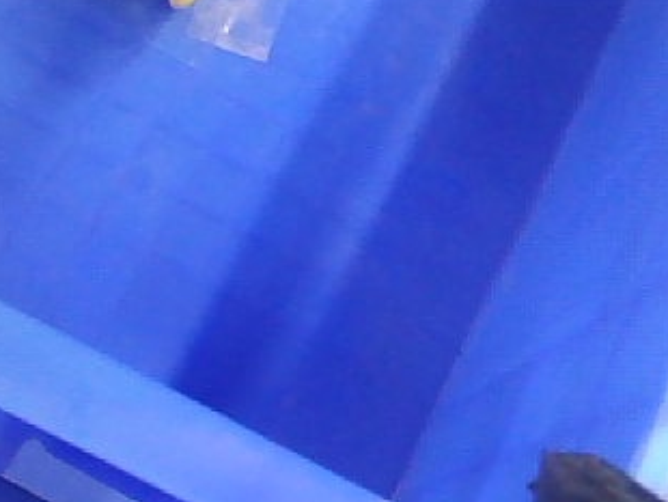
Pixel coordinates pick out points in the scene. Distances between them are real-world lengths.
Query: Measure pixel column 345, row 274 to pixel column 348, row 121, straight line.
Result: about 56 mm
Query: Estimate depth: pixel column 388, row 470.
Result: about 319 mm
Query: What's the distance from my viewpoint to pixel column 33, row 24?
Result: about 353 mm
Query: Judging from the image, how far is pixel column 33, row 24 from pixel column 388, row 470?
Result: about 187 mm
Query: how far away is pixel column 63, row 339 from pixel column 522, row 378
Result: about 133 mm
